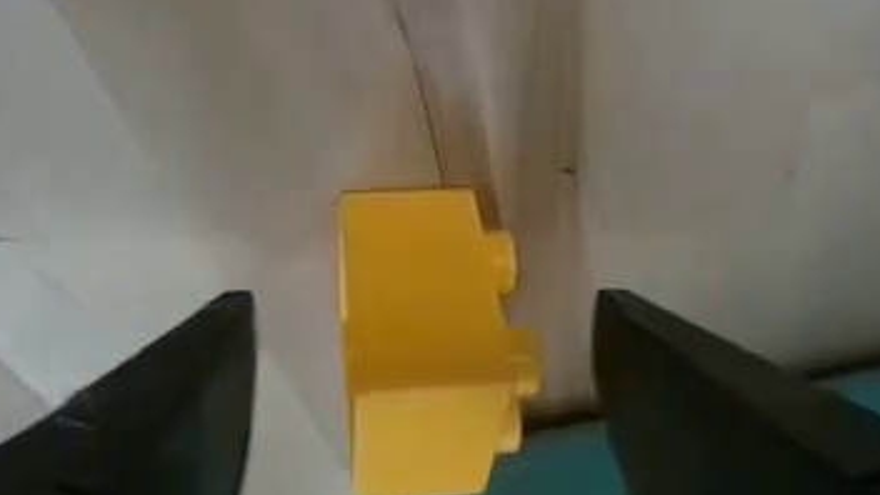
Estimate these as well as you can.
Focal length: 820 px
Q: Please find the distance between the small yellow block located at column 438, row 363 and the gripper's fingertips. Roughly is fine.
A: My estimate: 0.01 m.
